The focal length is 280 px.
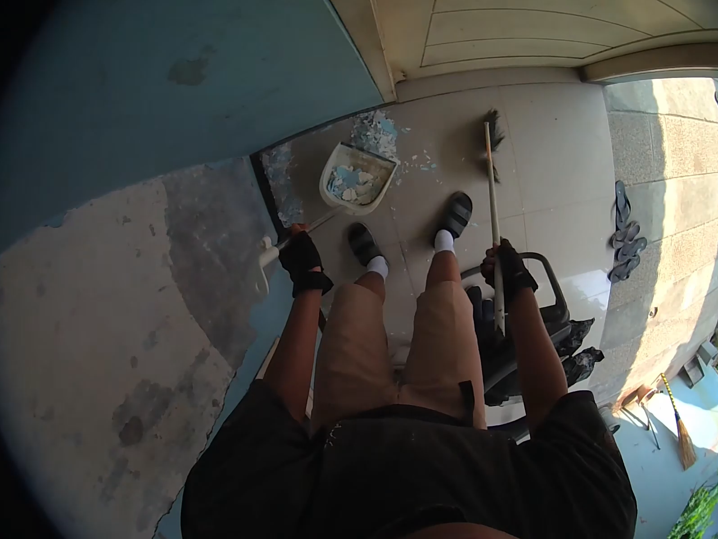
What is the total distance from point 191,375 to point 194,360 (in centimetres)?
4.4

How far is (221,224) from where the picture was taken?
858 millimetres

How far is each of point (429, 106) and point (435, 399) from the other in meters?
1.046

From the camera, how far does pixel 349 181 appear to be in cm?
105.4

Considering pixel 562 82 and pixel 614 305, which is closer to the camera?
pixel 562 82

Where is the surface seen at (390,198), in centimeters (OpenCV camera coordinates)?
(13.0, -30.3, 115.1)

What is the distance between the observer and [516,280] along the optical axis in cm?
49.4

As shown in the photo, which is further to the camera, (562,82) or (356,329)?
(562,82)

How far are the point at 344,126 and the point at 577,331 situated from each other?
119.7 cm

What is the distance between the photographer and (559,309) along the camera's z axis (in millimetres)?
766

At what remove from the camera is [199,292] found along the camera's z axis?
71.9cm

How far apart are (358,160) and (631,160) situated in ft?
4.654

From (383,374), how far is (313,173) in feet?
3.051

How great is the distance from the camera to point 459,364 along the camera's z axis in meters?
0.521

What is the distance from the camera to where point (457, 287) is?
726 millimetres

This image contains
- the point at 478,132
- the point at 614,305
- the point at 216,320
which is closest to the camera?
the point at 216,320

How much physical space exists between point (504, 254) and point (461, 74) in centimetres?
79.3

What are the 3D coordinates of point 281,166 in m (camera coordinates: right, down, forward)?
(-0.361, -0.464, 1.171)

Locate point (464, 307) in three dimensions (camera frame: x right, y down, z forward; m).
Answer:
(0.268, 0.099, 0.670)

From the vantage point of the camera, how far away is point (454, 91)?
2.930 feet

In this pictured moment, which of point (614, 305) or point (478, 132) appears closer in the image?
point (478, 132)

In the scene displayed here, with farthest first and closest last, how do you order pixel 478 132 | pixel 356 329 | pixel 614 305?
pixel 614 305 → pixel 478 132 → pixel 356 329

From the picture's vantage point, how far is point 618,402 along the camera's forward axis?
1.588m
